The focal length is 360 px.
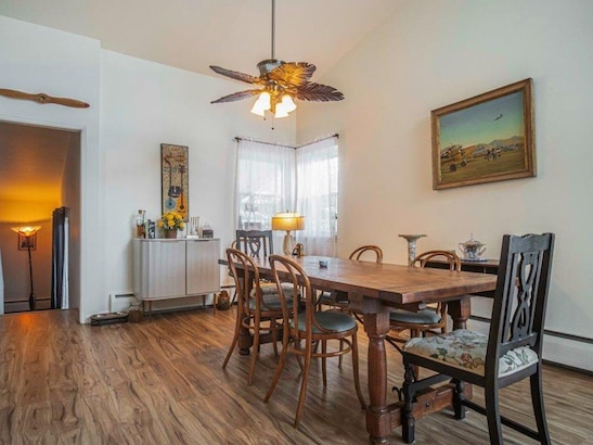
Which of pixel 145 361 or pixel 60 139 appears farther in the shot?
pixel 60 139

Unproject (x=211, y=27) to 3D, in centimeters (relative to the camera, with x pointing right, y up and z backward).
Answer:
(-98, 225, -423)

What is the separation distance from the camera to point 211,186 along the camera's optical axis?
508cm

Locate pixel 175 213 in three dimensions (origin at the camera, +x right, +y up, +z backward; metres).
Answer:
(-1.57, 0.11, -4.67)

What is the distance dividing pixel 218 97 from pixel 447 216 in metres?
3.50

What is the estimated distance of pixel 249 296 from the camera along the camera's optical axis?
2.74 meters

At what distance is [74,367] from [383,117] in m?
3.96

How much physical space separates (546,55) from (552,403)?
258cm

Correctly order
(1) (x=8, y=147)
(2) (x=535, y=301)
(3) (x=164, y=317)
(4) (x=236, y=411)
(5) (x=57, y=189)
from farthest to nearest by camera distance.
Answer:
(5) (x=57, y=189), (1) (x=8, y=147), (3) (x=164, y=317), (4) (x=236, y=411), (2) (x=535, y=301)

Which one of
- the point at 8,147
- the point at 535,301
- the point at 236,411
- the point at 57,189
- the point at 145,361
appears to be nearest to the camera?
the point at 535,301

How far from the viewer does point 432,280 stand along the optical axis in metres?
1.89

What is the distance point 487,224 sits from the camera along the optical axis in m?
3.26

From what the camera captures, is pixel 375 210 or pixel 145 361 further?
pixel 375 210

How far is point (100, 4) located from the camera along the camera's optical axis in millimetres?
3731

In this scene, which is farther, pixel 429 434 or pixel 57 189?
pixel 57 189

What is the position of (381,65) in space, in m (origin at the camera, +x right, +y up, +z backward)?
(1.03, 1.90, -4.38)

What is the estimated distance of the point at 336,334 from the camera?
6.57 ft

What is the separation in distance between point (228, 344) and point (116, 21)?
361 centimetres

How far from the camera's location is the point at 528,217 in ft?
9.71

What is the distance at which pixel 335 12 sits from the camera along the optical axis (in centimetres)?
419

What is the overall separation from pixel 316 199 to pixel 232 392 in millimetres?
3428

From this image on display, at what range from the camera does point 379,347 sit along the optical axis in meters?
1.74

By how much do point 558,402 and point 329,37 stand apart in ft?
14.4
